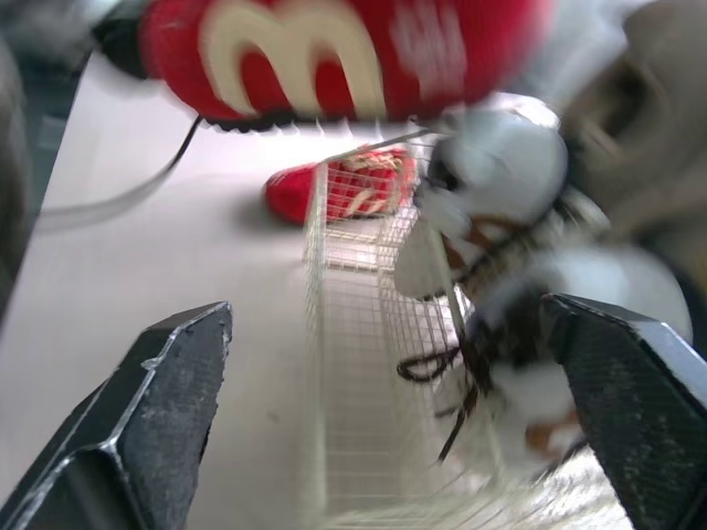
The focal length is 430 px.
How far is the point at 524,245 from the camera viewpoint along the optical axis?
9.20 inches

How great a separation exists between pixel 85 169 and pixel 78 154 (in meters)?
0.03

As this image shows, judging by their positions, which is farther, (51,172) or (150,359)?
(51,172)

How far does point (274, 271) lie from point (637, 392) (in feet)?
1.14

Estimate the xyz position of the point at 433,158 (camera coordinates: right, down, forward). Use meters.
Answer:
(0.046, -0.061, 0.247)

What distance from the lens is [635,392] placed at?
7.1 centimetres

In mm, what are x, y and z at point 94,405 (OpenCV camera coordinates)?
(-37, 20, 61)

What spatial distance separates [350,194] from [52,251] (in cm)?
26.4

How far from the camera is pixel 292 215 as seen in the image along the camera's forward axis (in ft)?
1.37

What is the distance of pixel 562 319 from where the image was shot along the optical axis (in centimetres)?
9.4

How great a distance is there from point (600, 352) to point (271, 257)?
34.7 centimetres

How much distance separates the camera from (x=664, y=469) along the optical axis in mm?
64

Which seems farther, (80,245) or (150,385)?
(80,245)

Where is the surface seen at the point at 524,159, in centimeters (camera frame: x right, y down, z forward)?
(8.5, -5.3, 21.4)

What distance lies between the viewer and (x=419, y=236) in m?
0.29

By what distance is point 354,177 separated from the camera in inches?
16.41

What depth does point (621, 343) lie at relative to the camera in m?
0.07

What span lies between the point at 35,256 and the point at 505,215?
0.37 meters

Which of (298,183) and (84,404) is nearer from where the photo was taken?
(84,404)

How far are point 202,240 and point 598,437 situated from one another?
377 millimetres

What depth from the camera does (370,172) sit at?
41.9cm
